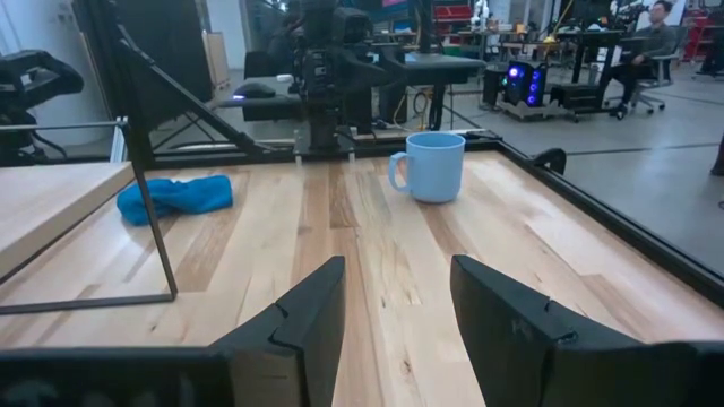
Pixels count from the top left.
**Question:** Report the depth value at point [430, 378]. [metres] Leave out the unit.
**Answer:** 0.281

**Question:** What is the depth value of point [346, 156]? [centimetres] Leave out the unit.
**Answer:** 76.1

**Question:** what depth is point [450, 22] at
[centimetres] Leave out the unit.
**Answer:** 528.5

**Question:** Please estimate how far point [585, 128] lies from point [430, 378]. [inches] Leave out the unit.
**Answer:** 197.5

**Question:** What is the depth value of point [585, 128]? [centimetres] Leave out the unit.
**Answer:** 441.2

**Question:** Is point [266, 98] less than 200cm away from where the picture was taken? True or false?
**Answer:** True.

